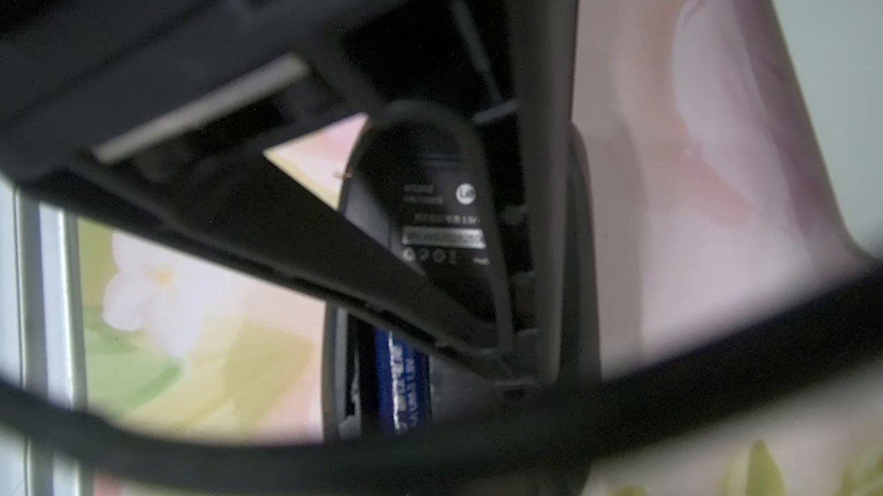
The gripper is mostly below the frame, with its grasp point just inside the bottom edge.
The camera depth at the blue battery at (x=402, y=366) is 10.5 cm.
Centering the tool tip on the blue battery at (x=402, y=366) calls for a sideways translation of 2.2 cm left.
